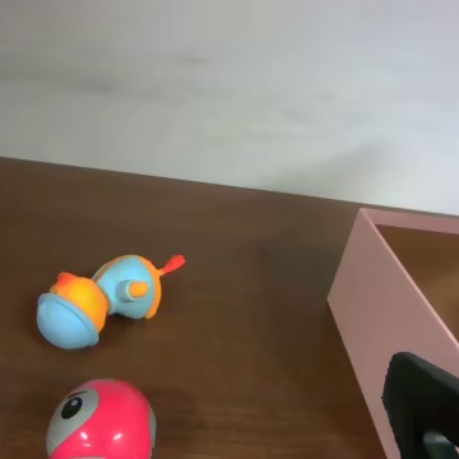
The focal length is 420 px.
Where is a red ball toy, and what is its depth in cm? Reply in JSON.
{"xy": [103, 418], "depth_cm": 21.3}
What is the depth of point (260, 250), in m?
0.479
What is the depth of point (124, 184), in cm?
59.5
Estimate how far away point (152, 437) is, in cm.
23.1
